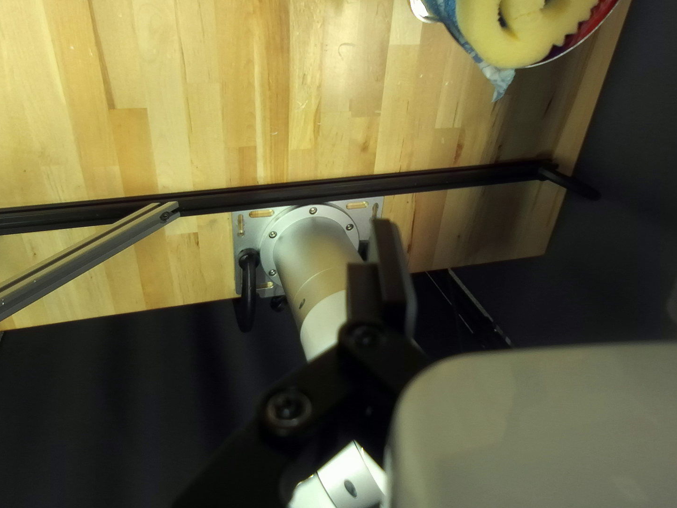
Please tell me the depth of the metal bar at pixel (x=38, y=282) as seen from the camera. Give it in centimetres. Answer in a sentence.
The camera sees the metal bar at pixel (x=38, y=282) at a depth of 40.4 centimetres.
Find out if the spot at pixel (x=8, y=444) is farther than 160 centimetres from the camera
No.
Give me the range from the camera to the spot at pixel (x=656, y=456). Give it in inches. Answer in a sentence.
From the lens, the spot at pixel (x=656, y=456) is about 2.5 inches away.
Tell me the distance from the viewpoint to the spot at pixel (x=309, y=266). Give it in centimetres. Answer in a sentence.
The camera sees the spot at pixel (x=309, y=266) at a depth of 49.0 centimetres.
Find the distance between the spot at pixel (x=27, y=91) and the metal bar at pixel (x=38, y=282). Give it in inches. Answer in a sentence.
The distance of the spot at pixel (x=27, y=91) from the metal bar at pixel (x=38, y=282) is about 7.0 inches.
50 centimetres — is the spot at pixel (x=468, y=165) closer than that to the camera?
No.
